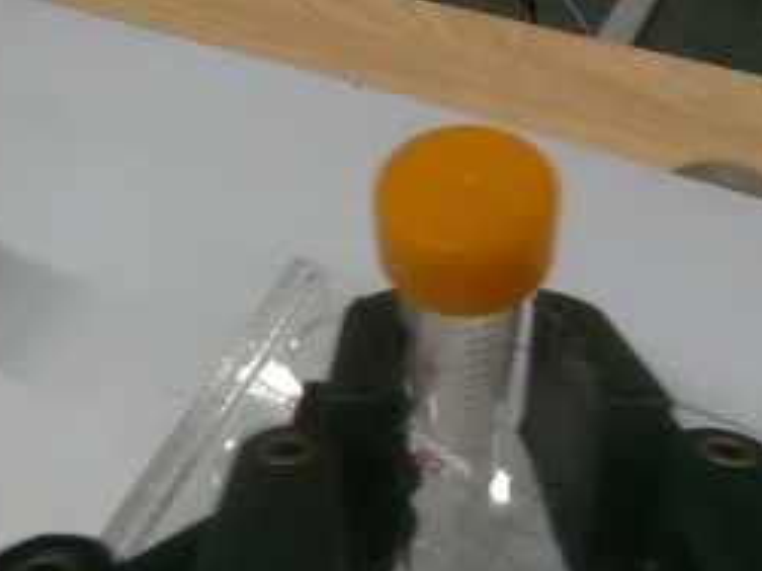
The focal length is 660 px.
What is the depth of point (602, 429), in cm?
7.2
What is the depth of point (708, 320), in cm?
20.2
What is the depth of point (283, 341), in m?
0.121
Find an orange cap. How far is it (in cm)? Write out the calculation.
Position in the image: (462, 183)
Opposite edges: (377, 220), (554, 220)
Span in pixels = 554 - 377 = 177 px
True span ≈ 1.9 cm
Depth = focal length * true span / span in pixels = 660 * 1.9 / 177 = 7.1 cm
